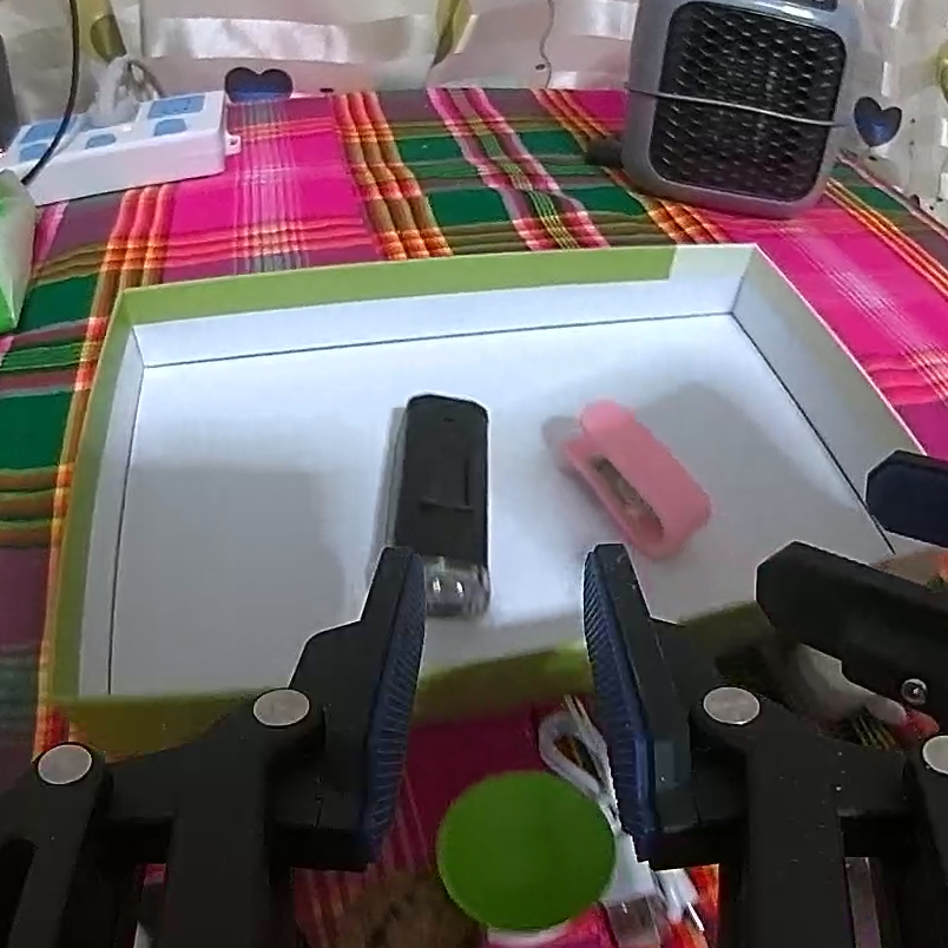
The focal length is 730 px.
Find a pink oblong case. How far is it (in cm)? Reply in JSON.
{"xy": [639, 478], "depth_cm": 19.9}
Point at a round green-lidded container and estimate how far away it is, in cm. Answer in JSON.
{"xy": [524, 850], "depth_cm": 11.6}
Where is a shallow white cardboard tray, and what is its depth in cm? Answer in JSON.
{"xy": [126, 336], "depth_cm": 22.4}
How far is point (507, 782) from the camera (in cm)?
12.7
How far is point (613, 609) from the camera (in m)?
0.100
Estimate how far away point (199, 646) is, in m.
0.169
